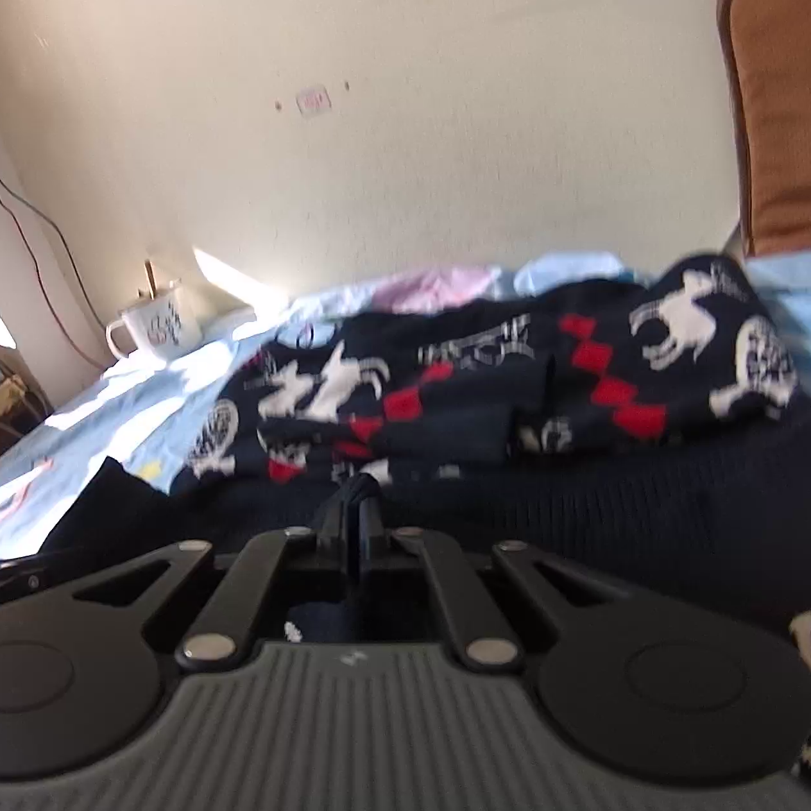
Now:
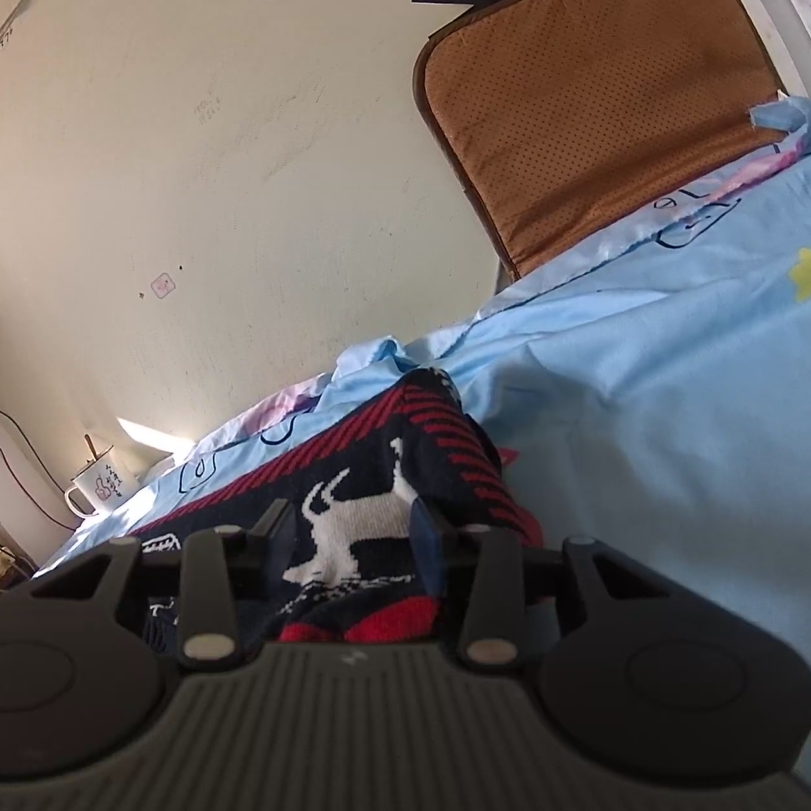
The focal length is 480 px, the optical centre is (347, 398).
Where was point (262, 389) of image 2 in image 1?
[405, 261]
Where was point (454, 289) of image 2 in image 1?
[680, 232]
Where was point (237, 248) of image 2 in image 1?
[436, 85]
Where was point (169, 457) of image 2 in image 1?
[249, 309]
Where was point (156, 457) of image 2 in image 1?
[230, 304]
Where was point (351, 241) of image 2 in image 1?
[588, 129]
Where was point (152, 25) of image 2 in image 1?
out of view
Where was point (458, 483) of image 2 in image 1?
moved
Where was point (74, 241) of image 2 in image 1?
[202, 26]
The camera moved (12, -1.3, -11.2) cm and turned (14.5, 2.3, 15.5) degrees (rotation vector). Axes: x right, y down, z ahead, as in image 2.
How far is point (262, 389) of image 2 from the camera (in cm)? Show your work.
In image 1: (405, 261)
Lens distortion: small
Without the rotation = (405, 261) rotated by (-14.5, -2.3, -15.5) degrees = (363, 377)
Shift in x = 363 - 262 = 101 px
Pixels from centre = 363 - 347 = 16 px
Depth = (focal length * move right - pixels from centre * move ahead) / shift = (480 * 12 - 16 * (-11.2)) / 101 = (5760 - (-179.2)) / 101 = 5939.2 / 101 = 58.8 cm
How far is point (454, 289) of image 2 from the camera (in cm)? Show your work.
In image 1: (680, 232)
Lens distortion: too large to triangulate
Depth ~ 46.7 cm
